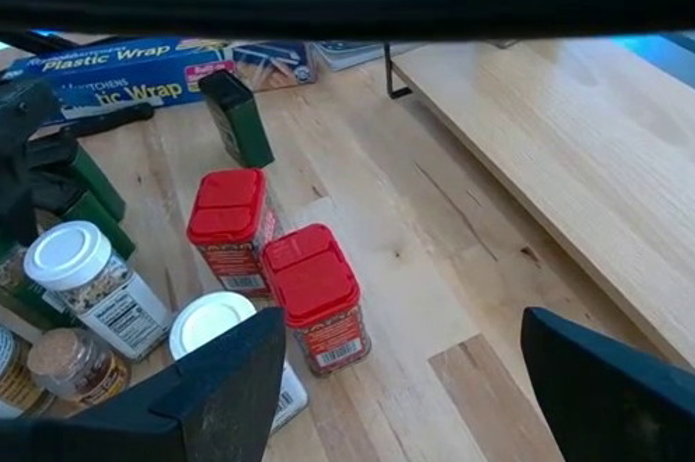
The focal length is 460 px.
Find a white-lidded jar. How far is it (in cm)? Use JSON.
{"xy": [72, 261], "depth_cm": 25.9}
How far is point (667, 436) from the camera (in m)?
0.062
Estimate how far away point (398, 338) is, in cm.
32.5
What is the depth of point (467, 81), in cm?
42.9
